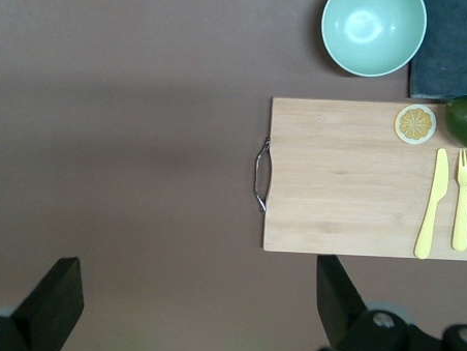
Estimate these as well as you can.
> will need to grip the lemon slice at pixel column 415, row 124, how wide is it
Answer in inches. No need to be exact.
2 inches
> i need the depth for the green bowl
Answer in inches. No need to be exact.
22 inches
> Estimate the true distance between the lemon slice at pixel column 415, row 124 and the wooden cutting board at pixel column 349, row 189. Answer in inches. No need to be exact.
5 inches
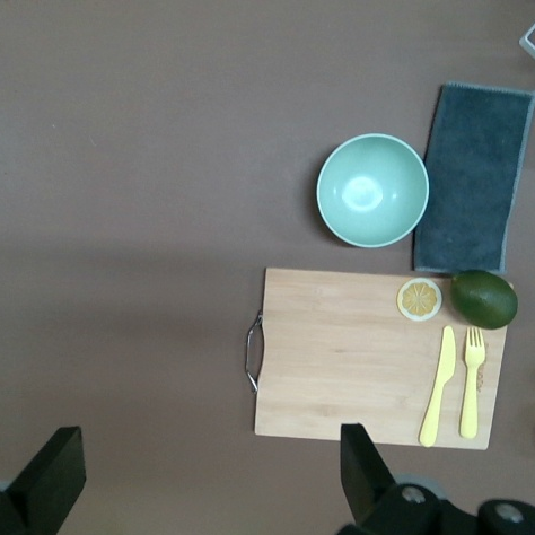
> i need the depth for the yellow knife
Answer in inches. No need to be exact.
23 inches
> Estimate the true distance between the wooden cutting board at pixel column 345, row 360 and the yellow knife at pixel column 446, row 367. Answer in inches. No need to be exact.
5 inches
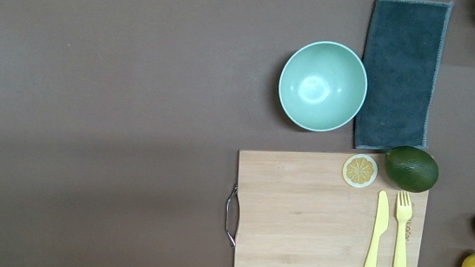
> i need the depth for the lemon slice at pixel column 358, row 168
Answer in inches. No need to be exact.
22 inches
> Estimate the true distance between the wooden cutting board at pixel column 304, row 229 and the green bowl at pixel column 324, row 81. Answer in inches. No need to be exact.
10 inches
